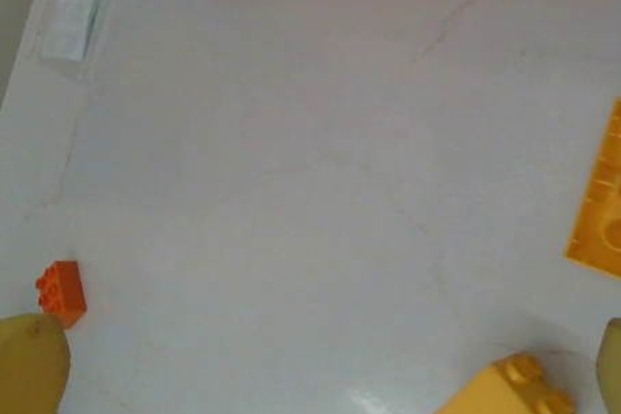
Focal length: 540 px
### Are the gripper's fingertips right or left of the orange studded lego near column 62, row 299 from this viewpoint?
1. left 2. right
2.

### Would the fingertips overshoot the level of the orange studded lego near column 62, row 299 were the gripper moved 35 centimeters forward along its axis?
1. No 2. Yes
2.

